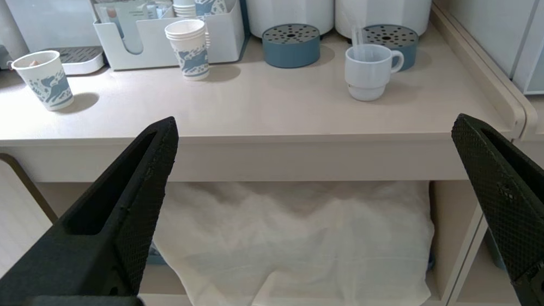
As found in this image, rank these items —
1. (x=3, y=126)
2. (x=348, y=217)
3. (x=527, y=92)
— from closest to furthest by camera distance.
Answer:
(x=527, y=92), (x=3, y=126), (x=348, y=217)

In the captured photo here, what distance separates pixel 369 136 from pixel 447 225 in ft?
1.223

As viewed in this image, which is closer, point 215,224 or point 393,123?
point 393,123

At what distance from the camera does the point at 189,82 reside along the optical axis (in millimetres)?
704

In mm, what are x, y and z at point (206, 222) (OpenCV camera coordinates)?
(-157, 168, 877)

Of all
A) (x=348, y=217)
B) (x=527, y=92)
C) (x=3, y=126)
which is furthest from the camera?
(x=348, y=217)

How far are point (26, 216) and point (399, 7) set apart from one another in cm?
84.6

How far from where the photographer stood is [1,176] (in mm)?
653

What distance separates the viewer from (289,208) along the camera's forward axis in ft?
2.687

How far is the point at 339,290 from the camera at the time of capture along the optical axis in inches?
32.72

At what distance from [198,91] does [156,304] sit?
1.940 feet

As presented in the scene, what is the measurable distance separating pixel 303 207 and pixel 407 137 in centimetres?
35.6

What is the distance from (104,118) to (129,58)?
0.190 meters

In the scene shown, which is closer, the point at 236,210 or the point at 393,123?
the point at 393,123

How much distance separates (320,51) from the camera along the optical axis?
2.508 ft

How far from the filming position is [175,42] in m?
0.654

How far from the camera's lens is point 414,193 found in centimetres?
81.6

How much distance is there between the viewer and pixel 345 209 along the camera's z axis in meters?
0.793

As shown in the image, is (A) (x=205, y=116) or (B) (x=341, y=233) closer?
(A) (x=205, y=116)

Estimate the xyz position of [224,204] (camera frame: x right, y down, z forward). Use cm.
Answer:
(-11.2, 12.3, 86.8)

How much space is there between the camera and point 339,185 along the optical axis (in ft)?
2.693

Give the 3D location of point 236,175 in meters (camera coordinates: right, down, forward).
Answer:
(-0.058, 0.037, 0.609)

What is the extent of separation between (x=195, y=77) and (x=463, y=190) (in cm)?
56.2
